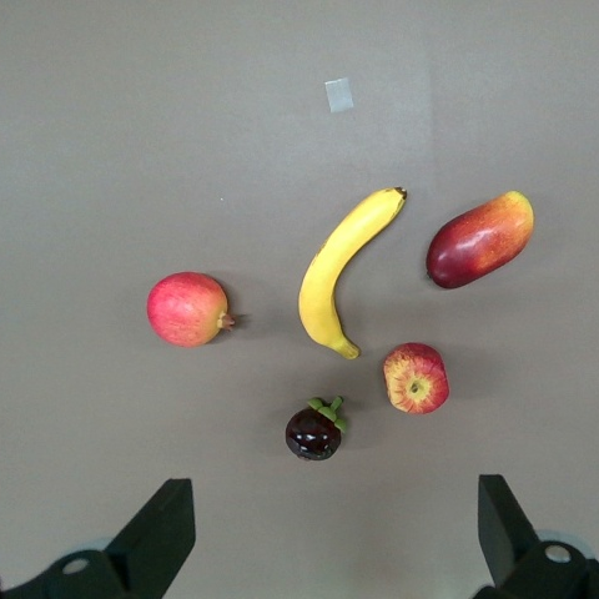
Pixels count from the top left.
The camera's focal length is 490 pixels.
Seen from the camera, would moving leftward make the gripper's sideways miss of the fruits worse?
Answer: no
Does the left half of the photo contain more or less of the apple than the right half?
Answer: less
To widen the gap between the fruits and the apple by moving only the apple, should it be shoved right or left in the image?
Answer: right
